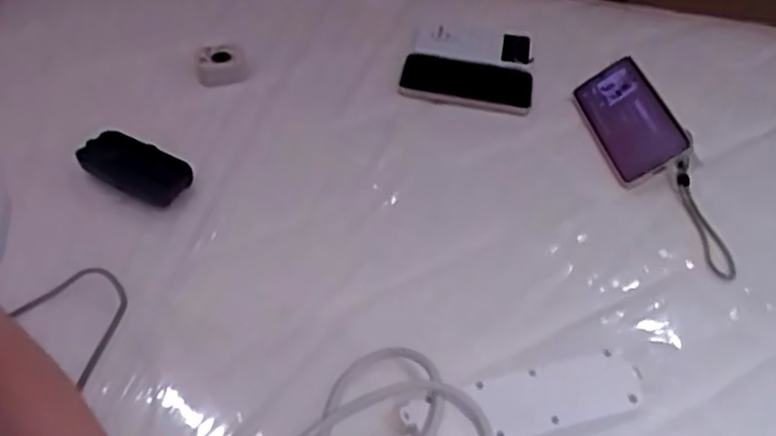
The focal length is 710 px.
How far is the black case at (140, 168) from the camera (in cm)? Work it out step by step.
Edges: (85, 142), (183, 191)
True size: about 10.6 cm
Size in the image = sqrt((183 - 85)^2 + (191 - 142)^2) = 110 px
Distance = focal length * true size / size in the image = 710 * 10.6 / 110 = 68.4 cm
